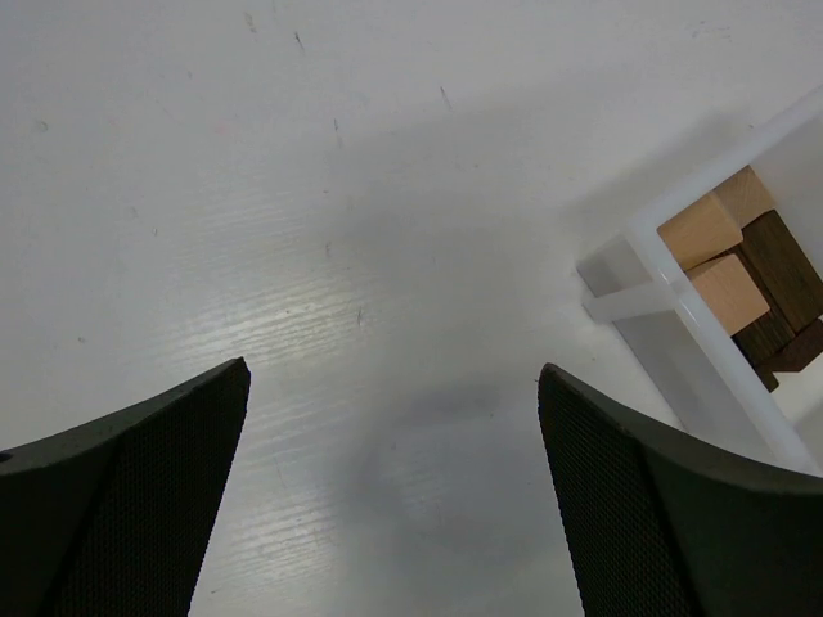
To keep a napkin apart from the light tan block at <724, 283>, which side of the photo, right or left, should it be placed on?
left
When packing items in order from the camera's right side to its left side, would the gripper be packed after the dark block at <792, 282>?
yes
